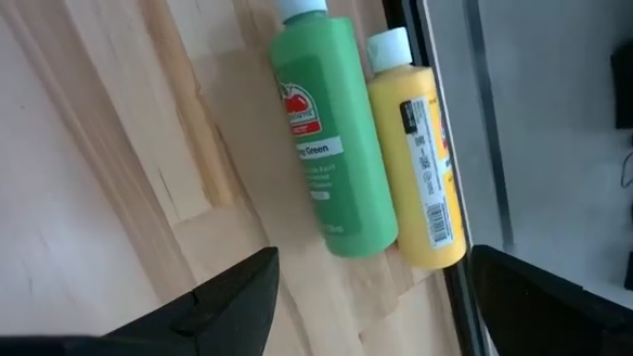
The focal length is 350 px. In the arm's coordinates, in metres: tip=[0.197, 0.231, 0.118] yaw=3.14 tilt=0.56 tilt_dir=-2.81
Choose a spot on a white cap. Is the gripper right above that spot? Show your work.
White cap: at (387, 45)
Going straight down, the gripper lands at: (252, 198)
Gap right in the picture ~ 0.078 m
Gap up in the picture ~ 0.094 m
Picture right, in the arm's axes = (cos(yaw), sin(yaw)) = (cos(3.14), sin(3.14)) = (-1.000, 0.002)
Picture up, in the arm's axes = (-sin(yaw), cos(yaw)) = (-0.002, -1.000)
Move = gap right * picture right + gap up * picture up = 0.078 * (-1.000, 0.002) + 0.094 * (-0.002, -1.000) = (-0.078, -0.094) m
New position = tip + move = (0.197, 0.231) + (-0.078, -0.094) = (0.119, 0.137) m
Distance to move = sqrt((-0.078)**2 + (-0.094)**2) = 0.122 m
Lined up (within 0.02 m)? 0.122 >= 0.02, so no
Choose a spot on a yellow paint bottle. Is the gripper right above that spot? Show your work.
Yellow paint bottle: at (413, 140)
Going straight down, the gripper lands at: (252, 198)
Gap right in the picture ~ 0.092 m
Gap up in the picture ~ 0.035 m
Picture right, in the arm's axes = (cos(yaw), sin(yaw)) = (cos(3.14), sin(3.14)) = (-1.000, 0.002)
Picture up, in the arm's axes = (-sin(yaw), cos(yaw)) = (-0.002, -1.000)
Move = gap right * picture right + gap up * picture up = 0.092 * (-1.000, 0.002) + 0.035 * (-0.002, -1.000) = (-0.092, -0.035) m
New position = tip + move = (0.197, 0.231) + (-0.092, -0.035) = (0.105, 0.196) m
Distance to move = sqrt((-0.092)**2 + (-0.035)**2) = 0.098 m
Lined up (within 0.02 m)? 0.098 >= 0.02, so no
